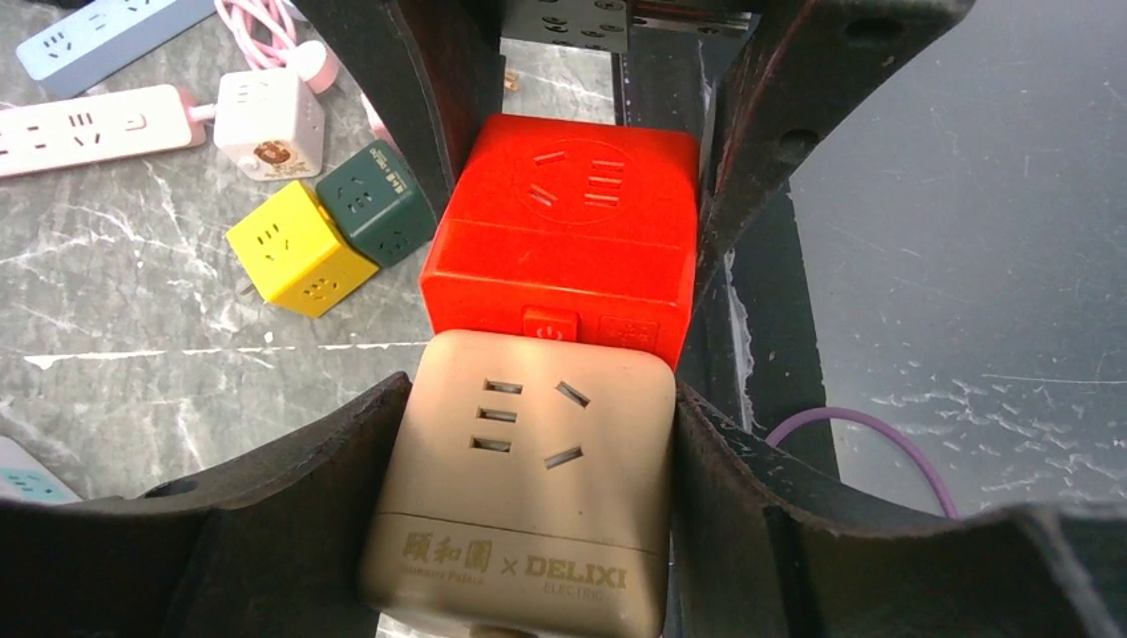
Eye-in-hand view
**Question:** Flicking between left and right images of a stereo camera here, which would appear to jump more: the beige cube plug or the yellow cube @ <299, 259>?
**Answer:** The beige cube plug

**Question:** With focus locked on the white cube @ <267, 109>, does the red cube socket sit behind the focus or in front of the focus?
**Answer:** In front of the focus

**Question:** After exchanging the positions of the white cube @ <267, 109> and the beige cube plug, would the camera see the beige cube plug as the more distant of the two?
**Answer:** Yes

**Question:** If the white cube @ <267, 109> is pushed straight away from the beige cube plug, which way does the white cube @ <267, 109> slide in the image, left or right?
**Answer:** Left

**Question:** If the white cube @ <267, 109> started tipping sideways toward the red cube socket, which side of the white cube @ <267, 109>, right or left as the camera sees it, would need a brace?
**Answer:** Right

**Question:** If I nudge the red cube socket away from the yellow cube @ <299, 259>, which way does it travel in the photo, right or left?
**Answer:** Right

